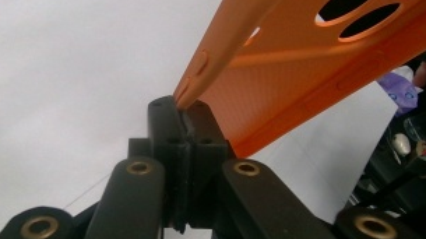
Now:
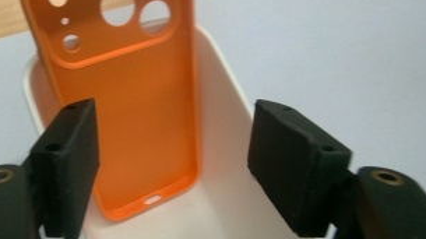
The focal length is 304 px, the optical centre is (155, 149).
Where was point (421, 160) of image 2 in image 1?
[146, 72]
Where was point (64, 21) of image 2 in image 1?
out of view
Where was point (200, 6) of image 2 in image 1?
out of view
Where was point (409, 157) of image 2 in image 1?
[136, 70]
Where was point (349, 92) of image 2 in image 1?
[77, 15]
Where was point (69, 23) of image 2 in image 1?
out of view
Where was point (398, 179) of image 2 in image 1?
on the gripper
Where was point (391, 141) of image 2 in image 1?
[119, 58]
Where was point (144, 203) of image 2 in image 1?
out of view
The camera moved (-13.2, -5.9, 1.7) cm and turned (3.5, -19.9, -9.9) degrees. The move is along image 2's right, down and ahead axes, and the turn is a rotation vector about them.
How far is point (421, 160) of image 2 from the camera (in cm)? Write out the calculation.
In image 1: (146, 72)
Lens distortion: small
Corrected for the turn = (146, 72) rotated by (-3.5, 19.9, 9.9) degrees = (267, 97)
Disparity in x = 267 - 421 = -154 px
Pixels from centre = 267 - 155 = 112 px
Depth = (focal length · move right - pixels from centre · move ahead) / disparity = (304 · (-13.2) - 112 · 1.7) / (-154) = (-4012.8 - 190.4) / (-154) = -4203.2 / (-154) = 27.3 cm
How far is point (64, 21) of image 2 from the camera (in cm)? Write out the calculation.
In image 1: out of view, so can't triangulate
Depth by eye ≈ 13.1 cm
